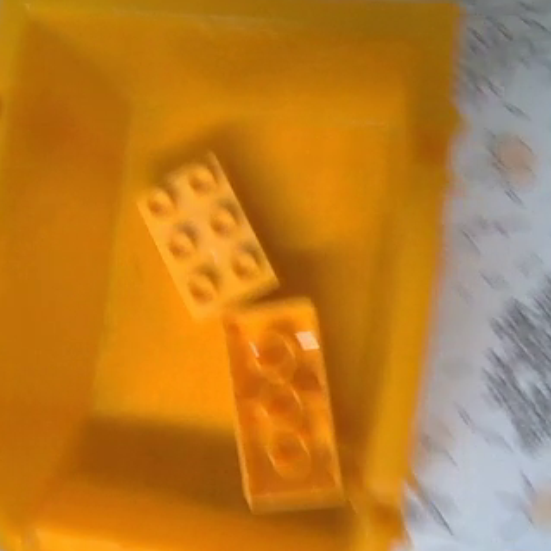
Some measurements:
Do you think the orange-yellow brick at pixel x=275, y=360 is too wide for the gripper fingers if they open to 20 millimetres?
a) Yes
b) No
a)

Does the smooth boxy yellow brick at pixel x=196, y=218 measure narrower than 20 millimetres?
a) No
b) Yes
a)

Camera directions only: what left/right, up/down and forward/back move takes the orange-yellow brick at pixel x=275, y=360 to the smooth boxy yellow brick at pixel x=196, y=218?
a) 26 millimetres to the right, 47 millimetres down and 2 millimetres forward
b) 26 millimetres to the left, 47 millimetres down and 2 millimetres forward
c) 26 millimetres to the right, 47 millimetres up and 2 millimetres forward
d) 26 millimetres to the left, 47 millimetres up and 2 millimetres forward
d)

